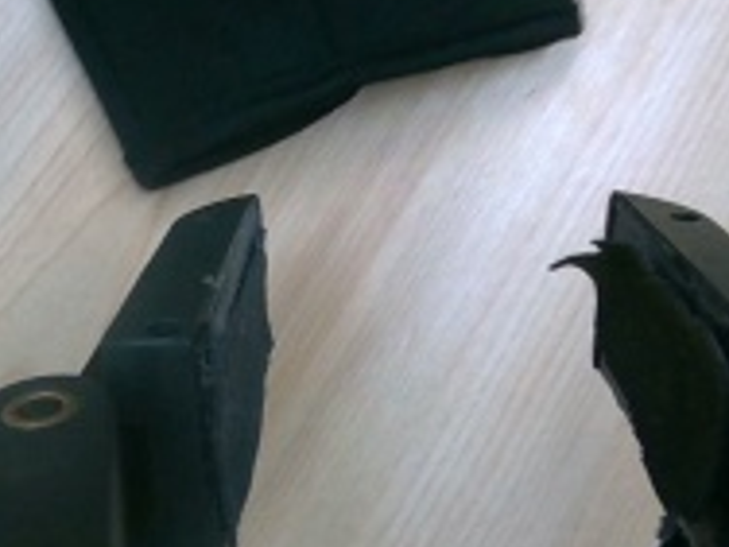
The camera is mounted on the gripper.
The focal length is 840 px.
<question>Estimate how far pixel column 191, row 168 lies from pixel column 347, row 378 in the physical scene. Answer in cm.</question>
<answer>It comes to 4.9 cm.</answer>
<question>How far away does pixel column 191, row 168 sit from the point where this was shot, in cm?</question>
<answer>The depth is 15.4 cm.</answer>
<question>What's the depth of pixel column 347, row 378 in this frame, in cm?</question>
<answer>Pixel column 347, row 378 sits about 16.3 cm away.</answer>
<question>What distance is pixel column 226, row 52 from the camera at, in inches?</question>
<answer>Its depth is about 5.9 in.</answer>
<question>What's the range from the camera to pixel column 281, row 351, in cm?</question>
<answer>16.1 cm from the camera.</answer>
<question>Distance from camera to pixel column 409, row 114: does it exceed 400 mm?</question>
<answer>No.</answer>
